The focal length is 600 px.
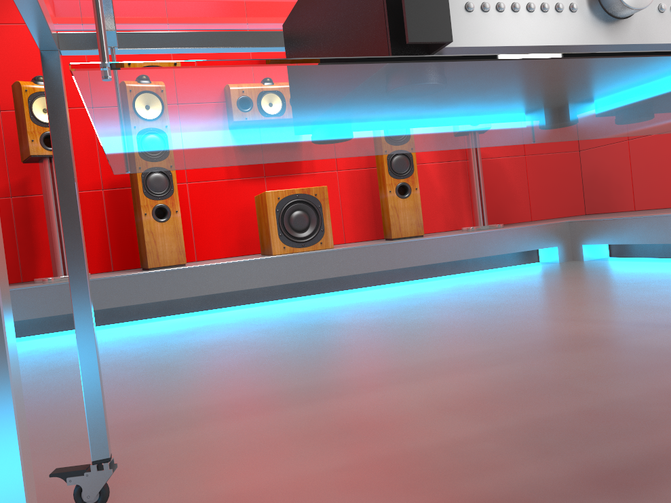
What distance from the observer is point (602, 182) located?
4.49 m

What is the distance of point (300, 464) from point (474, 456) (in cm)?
27

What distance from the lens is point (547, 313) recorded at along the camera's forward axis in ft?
6.62

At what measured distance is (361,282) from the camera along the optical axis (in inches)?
138

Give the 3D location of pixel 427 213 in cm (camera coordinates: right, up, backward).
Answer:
(65, 27, -429)

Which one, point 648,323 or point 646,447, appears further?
point 648,323

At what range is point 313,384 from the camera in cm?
144

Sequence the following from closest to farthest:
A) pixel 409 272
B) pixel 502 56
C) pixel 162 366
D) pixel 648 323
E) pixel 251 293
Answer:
1. pixel 502 56
2. pixel 648 323
3. pixel 162 366
4. pixel 251 293
5. pixel 409 272

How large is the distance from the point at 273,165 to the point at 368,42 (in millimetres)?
3484

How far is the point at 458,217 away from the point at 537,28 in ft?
12.9

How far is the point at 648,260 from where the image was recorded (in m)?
3.27

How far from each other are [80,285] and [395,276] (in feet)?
9.30

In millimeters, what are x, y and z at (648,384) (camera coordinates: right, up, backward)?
(601, -254, -1152)

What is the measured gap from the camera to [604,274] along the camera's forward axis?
2.87 metres

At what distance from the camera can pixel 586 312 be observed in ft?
6.41

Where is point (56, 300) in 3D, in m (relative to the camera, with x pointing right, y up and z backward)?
(-1.32, -0.23, -2.84)

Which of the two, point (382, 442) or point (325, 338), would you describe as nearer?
point (382, 442)

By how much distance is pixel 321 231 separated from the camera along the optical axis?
364 cm

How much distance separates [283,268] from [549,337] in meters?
1.75

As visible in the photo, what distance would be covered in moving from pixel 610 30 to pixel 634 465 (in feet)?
1.92

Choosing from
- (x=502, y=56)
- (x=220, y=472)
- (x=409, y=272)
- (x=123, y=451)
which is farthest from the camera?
(x=409, y=272)

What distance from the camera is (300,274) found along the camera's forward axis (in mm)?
3201

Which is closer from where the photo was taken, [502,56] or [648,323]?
[502,56]
